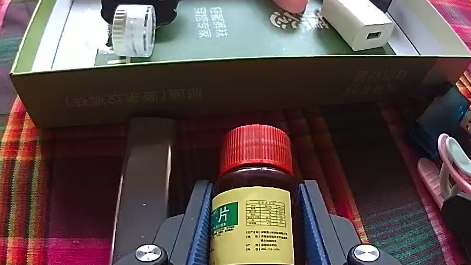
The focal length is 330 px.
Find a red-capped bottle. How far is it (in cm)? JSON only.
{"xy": [255, 226], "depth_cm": 9.5}
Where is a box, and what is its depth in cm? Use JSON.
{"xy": [232, 44], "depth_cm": 18.8}
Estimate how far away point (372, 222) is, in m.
0.13
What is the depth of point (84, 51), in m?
0.17
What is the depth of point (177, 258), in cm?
7.8
